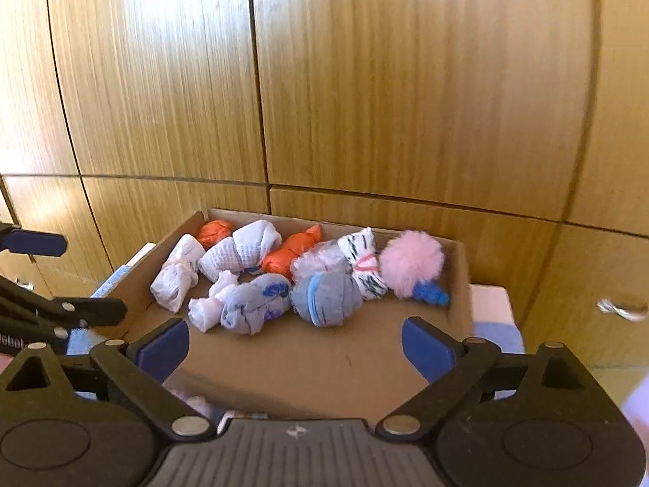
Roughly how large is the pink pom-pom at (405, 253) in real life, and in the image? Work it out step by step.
Physical span: about 5.0 cm
Edge pixels: (394, 237), (425, 283)
Span in pixels = sqrt((425 - 394)^2 + (283 - 237)^2) = 55 px
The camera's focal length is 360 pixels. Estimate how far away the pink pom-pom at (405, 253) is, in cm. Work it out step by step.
Distance from the camera = focal length * physical span / span in pixels = 360 * 5.0 / 55 = 32.7 cm
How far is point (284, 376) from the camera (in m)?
0.243
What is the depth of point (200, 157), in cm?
39.0
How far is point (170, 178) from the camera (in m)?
0.419
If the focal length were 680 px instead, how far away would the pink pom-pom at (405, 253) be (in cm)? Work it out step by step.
Distance from the camera = focal length * physical span / span in pixels = 680 * 5.0 / 55 = 61.8 cm
